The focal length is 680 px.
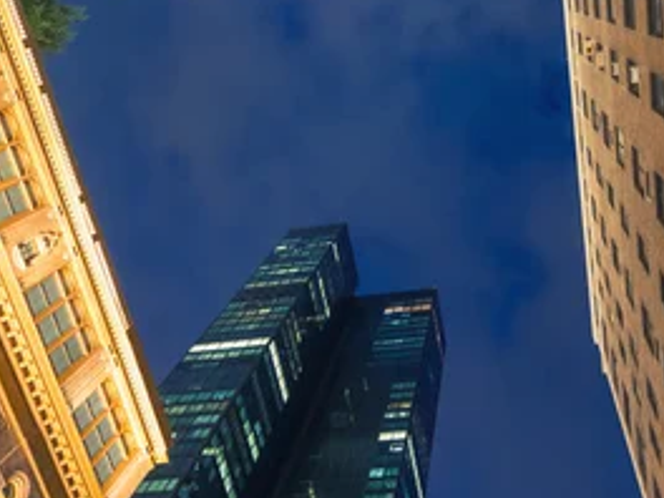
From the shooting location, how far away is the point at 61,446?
24.8 meters

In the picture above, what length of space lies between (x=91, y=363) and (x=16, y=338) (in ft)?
12.6

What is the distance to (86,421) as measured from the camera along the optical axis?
26569 millimetres

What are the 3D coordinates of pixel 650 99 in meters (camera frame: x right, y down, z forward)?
(13.40, -6.31, 26.66)

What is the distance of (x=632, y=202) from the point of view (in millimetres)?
32490

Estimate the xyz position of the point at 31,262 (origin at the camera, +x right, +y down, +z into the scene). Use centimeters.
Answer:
(-952, 34, 2432)

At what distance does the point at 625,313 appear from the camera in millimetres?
39175

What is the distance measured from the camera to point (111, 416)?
28.3 metres

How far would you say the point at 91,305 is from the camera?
27.1 metres

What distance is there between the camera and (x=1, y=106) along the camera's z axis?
24041 millimetres

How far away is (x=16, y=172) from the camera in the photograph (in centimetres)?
2464

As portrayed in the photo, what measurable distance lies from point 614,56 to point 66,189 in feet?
85.0

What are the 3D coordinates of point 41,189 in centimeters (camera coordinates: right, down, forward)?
(-969, -215, 2540)

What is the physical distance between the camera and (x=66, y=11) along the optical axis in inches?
1620

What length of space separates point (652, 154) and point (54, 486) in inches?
997

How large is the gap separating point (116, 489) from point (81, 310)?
6733mm
